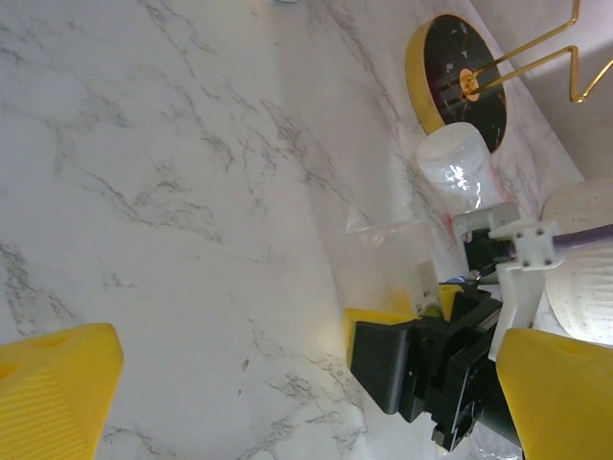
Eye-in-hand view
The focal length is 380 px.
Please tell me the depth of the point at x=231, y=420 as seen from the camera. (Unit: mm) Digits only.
225
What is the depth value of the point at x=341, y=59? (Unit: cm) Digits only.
31.7
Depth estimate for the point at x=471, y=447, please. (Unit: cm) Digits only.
35.3
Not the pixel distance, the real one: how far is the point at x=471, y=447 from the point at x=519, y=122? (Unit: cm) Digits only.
39.8
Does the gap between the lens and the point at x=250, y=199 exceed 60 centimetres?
No.
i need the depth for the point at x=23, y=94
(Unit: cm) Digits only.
18.5
